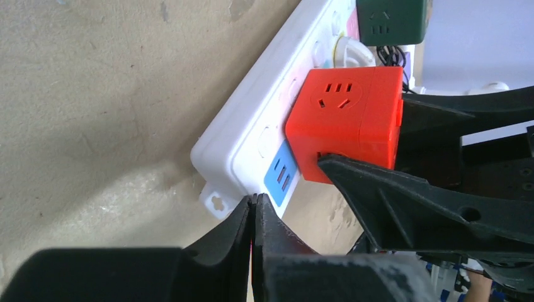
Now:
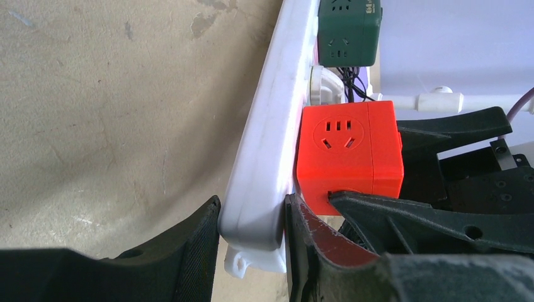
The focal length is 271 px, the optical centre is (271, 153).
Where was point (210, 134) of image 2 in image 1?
hidden
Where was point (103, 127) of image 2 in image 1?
[134, 115]
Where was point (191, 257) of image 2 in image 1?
on the gripper
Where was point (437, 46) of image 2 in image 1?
[493, 35]
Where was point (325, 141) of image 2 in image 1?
moved
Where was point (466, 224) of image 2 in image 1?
moved
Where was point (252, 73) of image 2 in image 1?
hidden
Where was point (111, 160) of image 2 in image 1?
[141, 150]
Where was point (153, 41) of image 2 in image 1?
[189, 24]
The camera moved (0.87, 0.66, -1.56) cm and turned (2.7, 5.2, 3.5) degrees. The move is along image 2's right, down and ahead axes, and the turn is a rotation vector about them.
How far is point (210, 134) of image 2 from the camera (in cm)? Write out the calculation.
Match in image 1: hidden, so can't triangulate
Depth by eye ~ 23.6 cm
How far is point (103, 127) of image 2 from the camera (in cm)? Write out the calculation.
Match in image 1: (134, 115)
Lens distortion: small
With the camera's turn undone = (134, 115) rotated by (-2.7, -5.2, -3.5) degrees = (101, 136)
Shift in y = 136 - 127 = 9 px, too small to triangulate
Depth by eye ~ 16.4 cm
